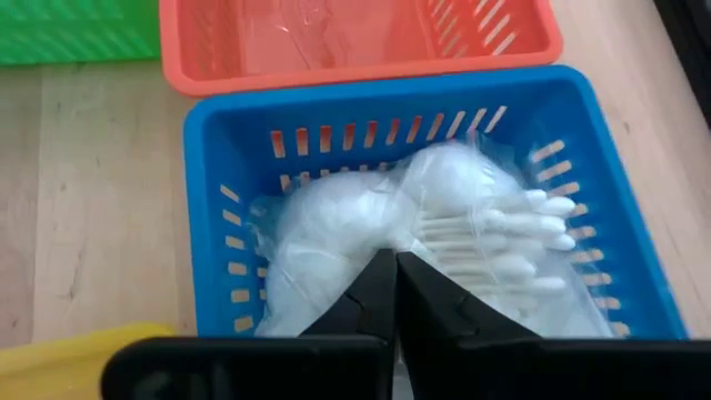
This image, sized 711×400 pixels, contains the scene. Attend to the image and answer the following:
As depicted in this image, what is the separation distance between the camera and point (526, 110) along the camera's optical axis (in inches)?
4.28

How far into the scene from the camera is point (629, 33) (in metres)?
0.173

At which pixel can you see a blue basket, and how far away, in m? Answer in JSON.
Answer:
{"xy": [223, 123], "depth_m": 0.089}

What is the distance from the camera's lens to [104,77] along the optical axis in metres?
0.129

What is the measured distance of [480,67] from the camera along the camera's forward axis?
0.323ft

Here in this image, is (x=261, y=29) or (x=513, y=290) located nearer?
(x=513, y=290)

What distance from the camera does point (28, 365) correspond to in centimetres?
10.5

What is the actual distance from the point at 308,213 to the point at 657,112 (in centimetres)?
17.0

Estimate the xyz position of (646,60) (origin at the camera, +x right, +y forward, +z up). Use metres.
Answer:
(0.138, 0.171, 0.068)

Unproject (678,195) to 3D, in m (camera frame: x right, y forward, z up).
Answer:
(0.142, 0.158, 0.004)

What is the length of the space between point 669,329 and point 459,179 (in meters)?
0.061

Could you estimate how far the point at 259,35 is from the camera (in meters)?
0.155

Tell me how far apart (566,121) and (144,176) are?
135 mm

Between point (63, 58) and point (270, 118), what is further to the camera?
point (63, 58)

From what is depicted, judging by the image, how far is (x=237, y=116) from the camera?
3.49 inches

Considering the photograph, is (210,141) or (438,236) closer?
(210,141)

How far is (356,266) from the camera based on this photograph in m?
0.102
